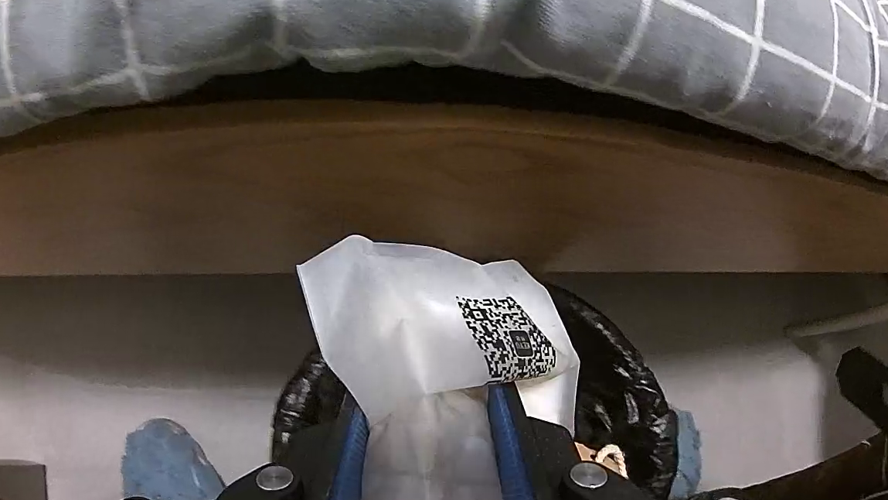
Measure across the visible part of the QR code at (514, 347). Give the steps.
True span ≈ 2.3 cm
Edge pixels: (492, 298), (529, 378)
Span in the image = √((529 - 492)² + (378 - 298)²) = 88 px
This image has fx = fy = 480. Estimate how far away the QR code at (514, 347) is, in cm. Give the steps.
Distance from the camera = focal length × true span / span in the image = 480 × 2.3 / 88 = 12.5 cm
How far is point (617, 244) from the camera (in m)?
0.30
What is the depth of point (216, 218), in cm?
23.2
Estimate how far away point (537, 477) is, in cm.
7.9
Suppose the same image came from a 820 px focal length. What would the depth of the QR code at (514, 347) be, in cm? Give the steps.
Distance from the camera = focal length × true span / span in the image = 820 × 2.3 / 88 = 21.4 cm
